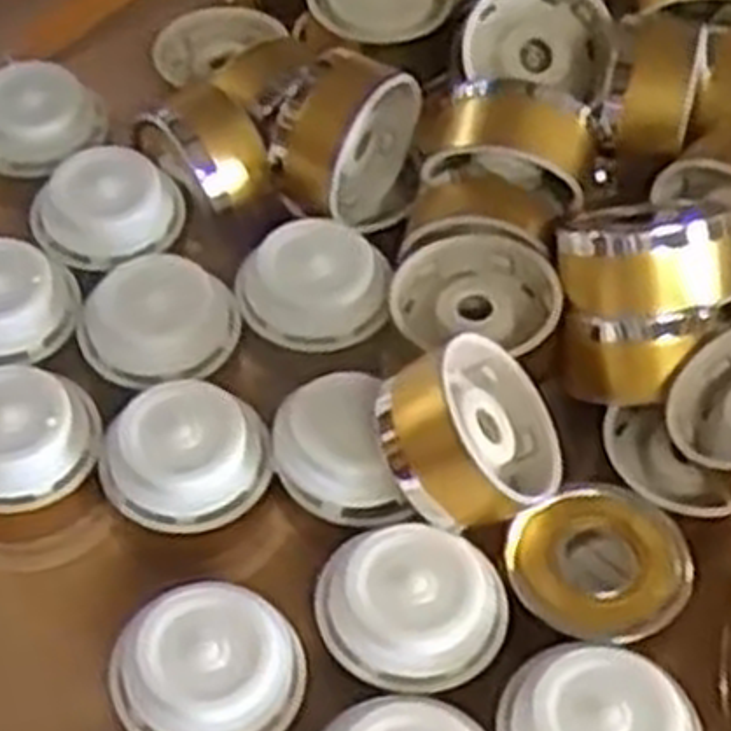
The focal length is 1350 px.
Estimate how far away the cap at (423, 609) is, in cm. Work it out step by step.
Edges: (313, 608), (509, 608)
Real span ≈ 6.9 cm
Span in the image = 509 - 313 = 196 px
Distance = focal length * real span / span in the image = 1350 * 6.9 / 196 = 47.5 cm
